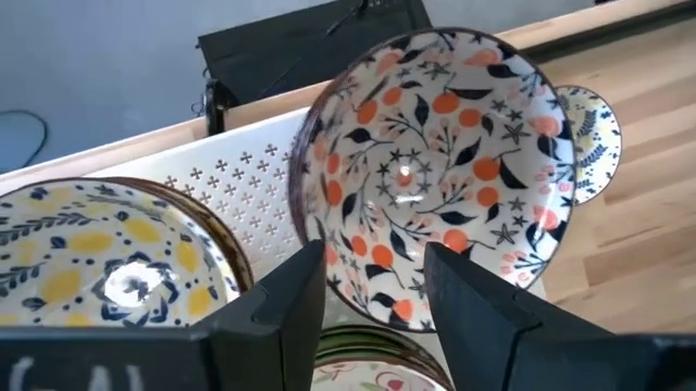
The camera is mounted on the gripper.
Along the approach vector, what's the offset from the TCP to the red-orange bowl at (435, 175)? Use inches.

3.3 in

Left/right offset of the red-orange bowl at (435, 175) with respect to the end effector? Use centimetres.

3.4 cm right

